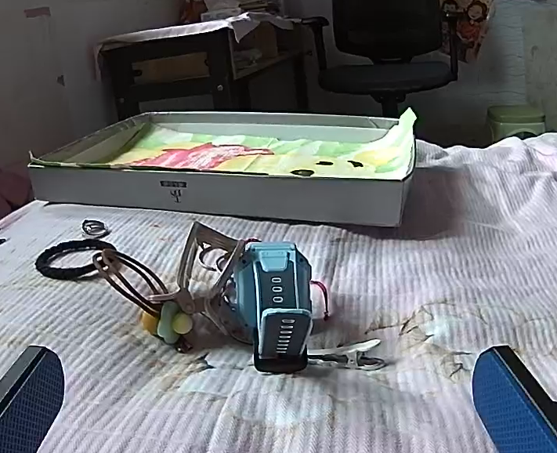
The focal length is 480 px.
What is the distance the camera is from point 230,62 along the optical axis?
1181 mm

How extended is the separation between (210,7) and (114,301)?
169.3 cm

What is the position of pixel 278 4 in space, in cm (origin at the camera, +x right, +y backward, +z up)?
(0.4, -194.0, 96.4)

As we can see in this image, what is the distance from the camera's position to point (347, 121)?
0.579 m

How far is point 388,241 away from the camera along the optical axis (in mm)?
347

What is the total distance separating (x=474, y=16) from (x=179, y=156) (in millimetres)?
1970

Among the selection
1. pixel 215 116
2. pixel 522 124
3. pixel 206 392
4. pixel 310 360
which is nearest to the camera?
pixel 206 392

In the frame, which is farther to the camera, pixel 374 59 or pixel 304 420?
pixel 374 59

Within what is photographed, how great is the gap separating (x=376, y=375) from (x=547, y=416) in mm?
141

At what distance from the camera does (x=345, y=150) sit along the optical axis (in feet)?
1.789

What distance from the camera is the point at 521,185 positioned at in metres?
0.473

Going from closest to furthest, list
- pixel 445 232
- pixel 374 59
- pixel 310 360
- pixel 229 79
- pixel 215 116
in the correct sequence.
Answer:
pixel 310 360, pixel 445 232, pixel 215 116, pixel 229 79, pixel 374 59

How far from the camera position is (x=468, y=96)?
211.7 cm

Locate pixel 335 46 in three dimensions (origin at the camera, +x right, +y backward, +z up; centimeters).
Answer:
(25.7, -202.4, 79.5)

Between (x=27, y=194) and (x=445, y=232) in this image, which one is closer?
(x=445, y=232)

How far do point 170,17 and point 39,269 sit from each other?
1.598 m

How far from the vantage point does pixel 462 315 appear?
0.813ft

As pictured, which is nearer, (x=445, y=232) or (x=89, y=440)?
(x=89, y=440)

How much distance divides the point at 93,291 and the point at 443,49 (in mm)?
2065

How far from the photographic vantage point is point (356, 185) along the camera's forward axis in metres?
0.347

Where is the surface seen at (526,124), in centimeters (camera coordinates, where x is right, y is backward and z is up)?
(98.2, -169.8, 39.7)

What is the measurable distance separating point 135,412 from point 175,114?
0.510 metres

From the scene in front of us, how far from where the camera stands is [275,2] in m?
1.919
